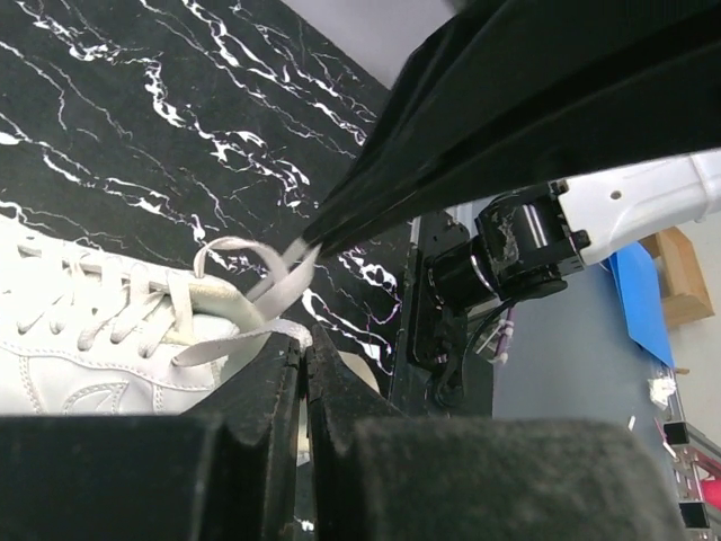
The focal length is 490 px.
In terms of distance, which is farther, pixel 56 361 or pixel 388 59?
pixel 388 59

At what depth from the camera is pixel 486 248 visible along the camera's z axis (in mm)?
434

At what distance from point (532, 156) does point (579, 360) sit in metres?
0.60

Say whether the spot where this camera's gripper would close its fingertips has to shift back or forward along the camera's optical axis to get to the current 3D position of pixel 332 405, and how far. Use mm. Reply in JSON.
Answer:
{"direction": "back", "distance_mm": 61}

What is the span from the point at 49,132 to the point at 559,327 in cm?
59.9

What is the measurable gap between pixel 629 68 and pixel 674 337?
260.8 cm

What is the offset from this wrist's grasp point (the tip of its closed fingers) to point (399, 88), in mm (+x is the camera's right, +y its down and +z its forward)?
(31, -80, 17)

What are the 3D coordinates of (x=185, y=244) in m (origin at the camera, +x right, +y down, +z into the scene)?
(-0.126, -0.019, 0.340)

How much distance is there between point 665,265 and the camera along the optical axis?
2232 millimetres

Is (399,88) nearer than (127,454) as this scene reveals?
No

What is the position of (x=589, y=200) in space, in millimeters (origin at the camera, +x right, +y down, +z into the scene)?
(174, -54, 392)

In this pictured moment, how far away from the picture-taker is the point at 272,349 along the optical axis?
0.12 m

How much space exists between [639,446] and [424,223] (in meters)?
0.51

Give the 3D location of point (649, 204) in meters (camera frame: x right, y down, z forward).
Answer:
(0.209, -0.048, 0.375)

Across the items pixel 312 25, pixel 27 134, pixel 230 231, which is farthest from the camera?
pixel 312 25

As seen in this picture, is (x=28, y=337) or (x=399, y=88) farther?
(x=28, y=337)

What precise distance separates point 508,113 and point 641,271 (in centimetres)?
87.8

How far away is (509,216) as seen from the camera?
41.8 cm

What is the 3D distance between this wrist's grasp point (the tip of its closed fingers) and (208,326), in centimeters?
8.9

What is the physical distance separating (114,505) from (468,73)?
0.11m

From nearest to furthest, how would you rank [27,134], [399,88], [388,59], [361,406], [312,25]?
[361,406], [399,88], [27,134], [312,25], [388,59]

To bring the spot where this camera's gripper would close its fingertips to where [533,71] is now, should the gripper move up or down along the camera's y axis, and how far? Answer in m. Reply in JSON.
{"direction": "up", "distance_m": 0.061}

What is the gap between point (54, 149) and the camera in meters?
0.30

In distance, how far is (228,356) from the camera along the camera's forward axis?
0.655 ft

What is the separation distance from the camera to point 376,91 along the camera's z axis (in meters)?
0.59

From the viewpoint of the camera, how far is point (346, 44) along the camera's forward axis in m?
0.58

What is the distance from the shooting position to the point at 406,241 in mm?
511
